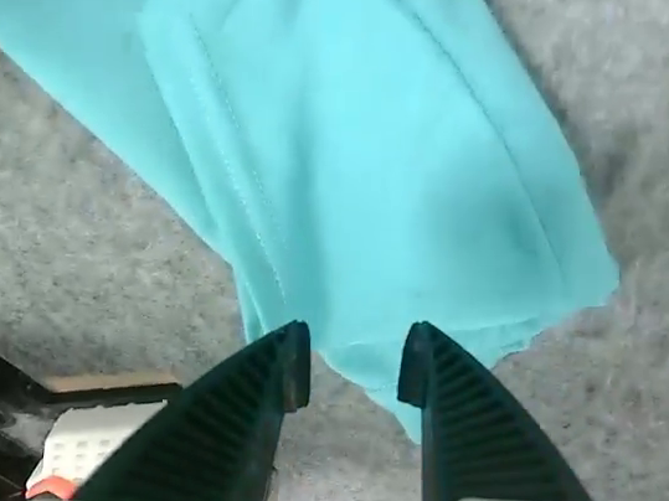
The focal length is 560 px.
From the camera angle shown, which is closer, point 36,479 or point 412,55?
point 412,55

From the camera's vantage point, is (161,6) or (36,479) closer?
(161,6)

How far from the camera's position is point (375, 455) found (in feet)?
0.845

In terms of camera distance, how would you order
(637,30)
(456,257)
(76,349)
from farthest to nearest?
(76,349), (456,257), (637,30)

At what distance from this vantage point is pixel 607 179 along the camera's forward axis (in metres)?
0.178

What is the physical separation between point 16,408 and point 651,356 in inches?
10.71

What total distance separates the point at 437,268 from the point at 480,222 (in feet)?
0.075

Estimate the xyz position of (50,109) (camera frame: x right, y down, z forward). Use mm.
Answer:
(-91, -45, 183)

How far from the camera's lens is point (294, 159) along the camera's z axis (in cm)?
18.2

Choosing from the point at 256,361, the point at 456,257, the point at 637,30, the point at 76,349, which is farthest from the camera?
the point at 76,349

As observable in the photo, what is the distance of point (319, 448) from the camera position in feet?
0.846

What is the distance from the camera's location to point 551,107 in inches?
6.62

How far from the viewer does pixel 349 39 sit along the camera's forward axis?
0.529ft

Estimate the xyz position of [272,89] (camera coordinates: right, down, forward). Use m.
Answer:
(-0.019, -0.049, 0.172)

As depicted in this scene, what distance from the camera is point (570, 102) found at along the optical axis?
0.548 ft

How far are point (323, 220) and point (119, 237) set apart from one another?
2.99 inches

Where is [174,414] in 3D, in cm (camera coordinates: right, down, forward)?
(-2.8, 2.8, 9.8)

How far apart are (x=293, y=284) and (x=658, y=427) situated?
0.167 meters

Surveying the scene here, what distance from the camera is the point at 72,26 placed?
16.9cm

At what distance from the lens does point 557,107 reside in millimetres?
168

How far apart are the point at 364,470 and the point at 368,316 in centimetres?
9.6

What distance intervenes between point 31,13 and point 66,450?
0.586ft

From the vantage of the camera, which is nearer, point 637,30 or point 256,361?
point 256,361
